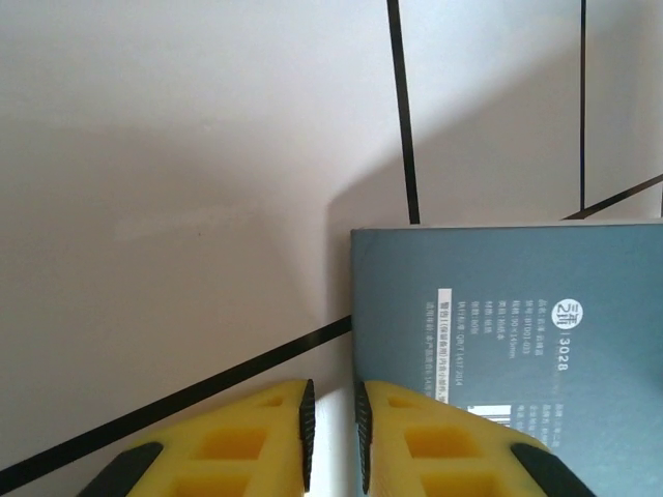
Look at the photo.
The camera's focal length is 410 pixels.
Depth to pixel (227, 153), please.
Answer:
Around 77 mm.
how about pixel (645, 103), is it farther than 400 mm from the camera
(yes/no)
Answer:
No.
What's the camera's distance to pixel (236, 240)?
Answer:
Around 80 mm.
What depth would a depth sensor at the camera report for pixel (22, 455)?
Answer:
Around 64 mm.
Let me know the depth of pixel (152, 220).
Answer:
Around 71 mm.
